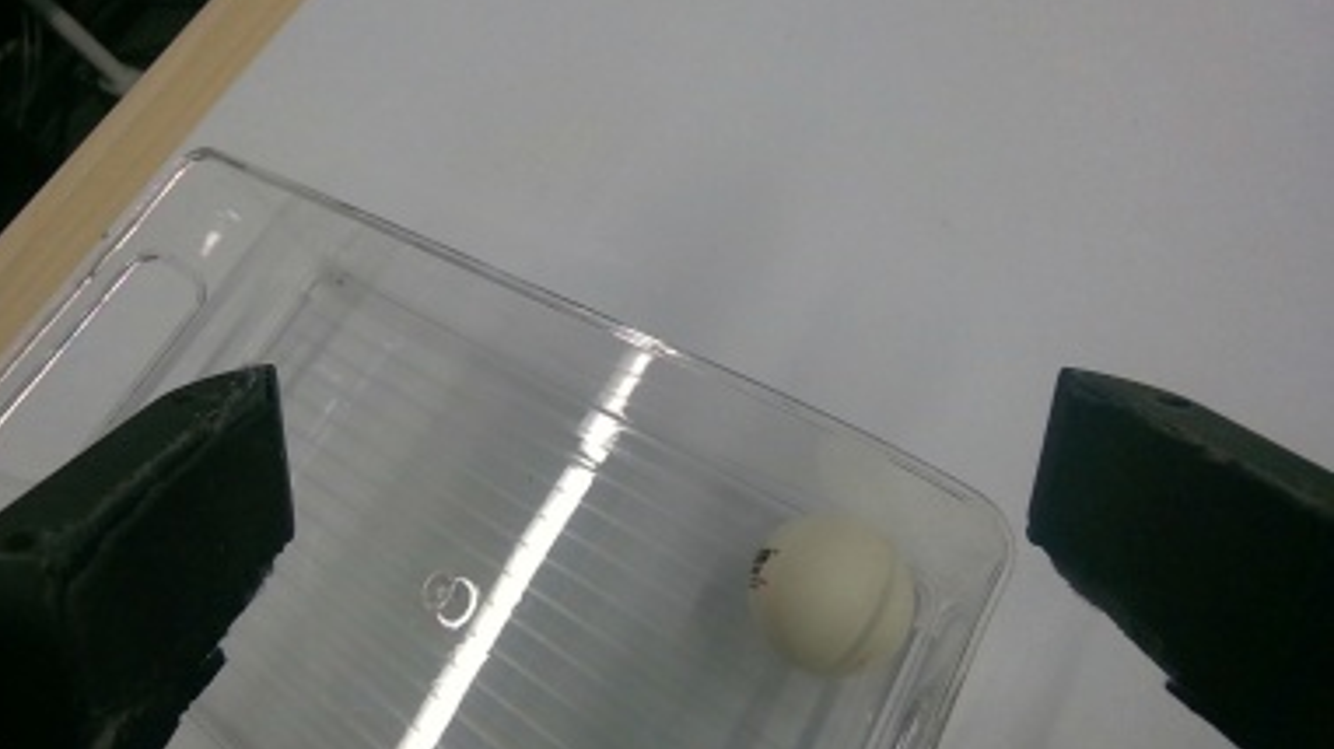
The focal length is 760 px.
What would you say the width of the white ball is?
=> 3.9 centimeters.
